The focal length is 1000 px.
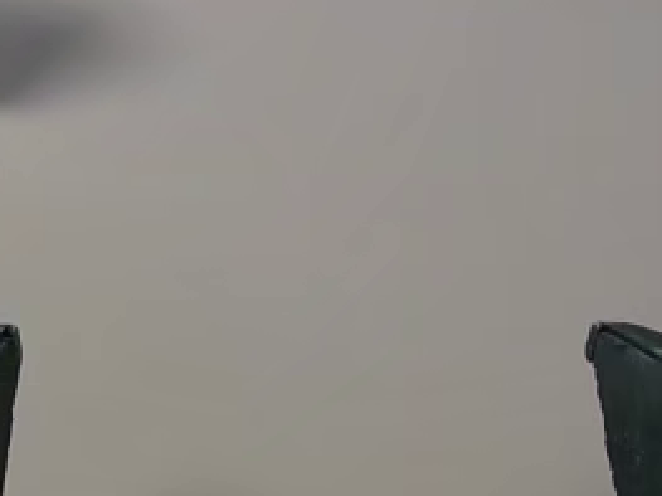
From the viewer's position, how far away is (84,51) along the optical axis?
9.54 inches

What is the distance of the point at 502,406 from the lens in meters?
0.187

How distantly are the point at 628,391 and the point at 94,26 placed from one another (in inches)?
7.05

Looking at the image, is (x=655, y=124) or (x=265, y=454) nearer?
(x=265, y=454)

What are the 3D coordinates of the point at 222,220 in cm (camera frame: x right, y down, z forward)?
(-2.3, -0.6, 21.1)

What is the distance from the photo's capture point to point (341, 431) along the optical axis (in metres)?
0.181

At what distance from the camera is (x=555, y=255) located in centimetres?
21.1

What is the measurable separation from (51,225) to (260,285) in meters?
0.047

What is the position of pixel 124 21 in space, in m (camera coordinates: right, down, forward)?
(-0.052, -0.057, 0.250)

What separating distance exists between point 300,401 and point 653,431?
0.285 feet

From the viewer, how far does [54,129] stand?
22.5 centimetres

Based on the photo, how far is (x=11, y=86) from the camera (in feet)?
0.764

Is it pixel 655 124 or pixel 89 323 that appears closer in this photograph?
pixel 89 323

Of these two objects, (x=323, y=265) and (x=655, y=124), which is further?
(x=655, y=124)

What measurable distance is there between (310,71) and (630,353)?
14.5cm

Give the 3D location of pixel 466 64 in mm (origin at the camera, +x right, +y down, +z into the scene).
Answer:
(32, -44, 249)

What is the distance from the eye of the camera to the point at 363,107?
23.6 centimetres

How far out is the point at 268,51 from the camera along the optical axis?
0.247 meters

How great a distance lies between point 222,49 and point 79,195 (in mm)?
58

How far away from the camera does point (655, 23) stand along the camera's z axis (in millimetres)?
264

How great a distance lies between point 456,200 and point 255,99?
2.11 inches
